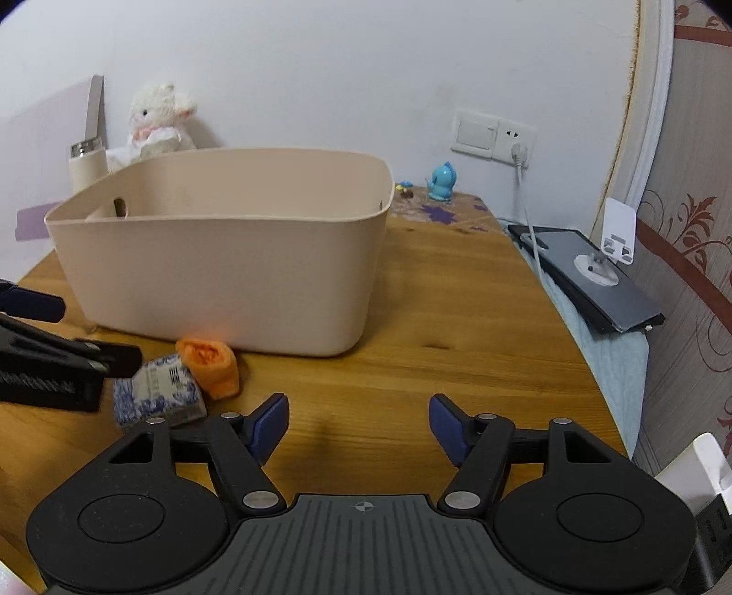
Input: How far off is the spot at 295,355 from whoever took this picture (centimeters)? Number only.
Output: 26.0
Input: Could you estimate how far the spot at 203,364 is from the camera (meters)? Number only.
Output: 0.206
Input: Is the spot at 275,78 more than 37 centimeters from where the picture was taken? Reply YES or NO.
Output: YES
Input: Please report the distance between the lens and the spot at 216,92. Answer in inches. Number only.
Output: 20.5
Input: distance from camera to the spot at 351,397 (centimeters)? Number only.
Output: 23.6
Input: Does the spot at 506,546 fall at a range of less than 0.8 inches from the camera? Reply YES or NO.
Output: NO
